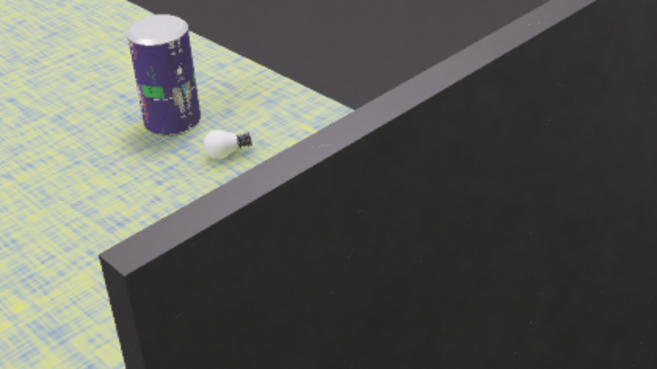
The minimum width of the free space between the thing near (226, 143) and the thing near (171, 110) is 4.7 cm.
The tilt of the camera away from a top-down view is 54 deg.
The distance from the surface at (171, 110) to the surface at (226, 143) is 8.3 cm.
